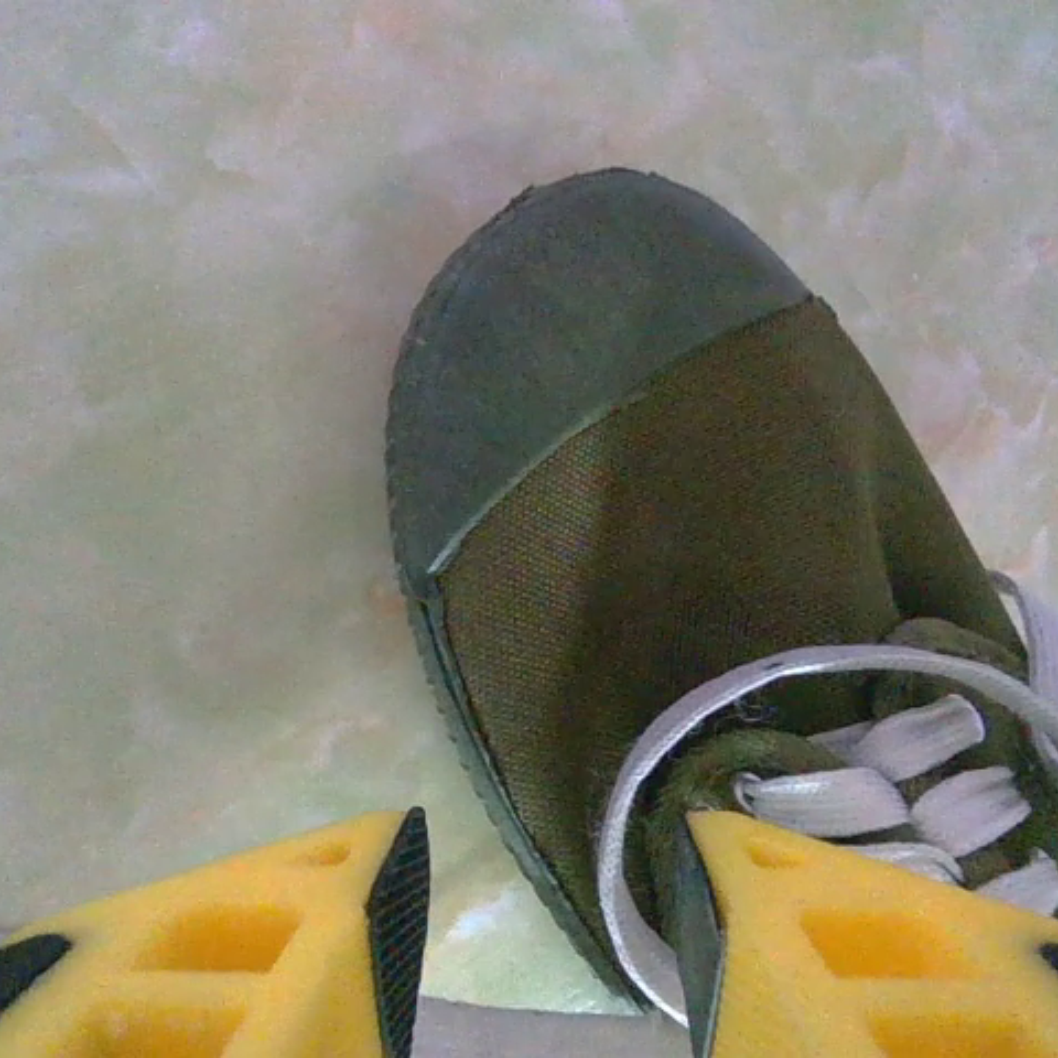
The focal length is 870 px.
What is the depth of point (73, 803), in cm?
13.9
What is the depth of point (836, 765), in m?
0.12
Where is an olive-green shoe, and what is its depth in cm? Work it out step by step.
Pixel: (660, 486)
Endpoints: (536, 885), (954, 519)
Apparent size = √((954 - 536)² + (885 - 519)²) = 556 px
True size ≈ 9.5 cm
Distance = focal length · true size / apparent size = 870 · 9.5 / 556 = 14.9 cm
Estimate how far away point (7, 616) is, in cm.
13.9
